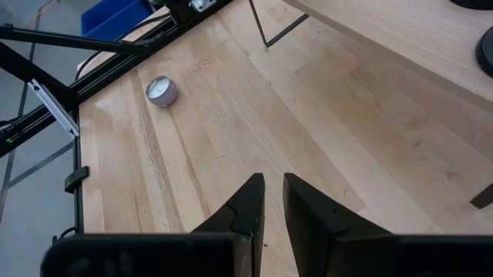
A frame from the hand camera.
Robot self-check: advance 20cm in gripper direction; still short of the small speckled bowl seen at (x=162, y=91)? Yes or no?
yes
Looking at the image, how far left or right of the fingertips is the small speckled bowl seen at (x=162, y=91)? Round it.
18cm to the left, roughly.
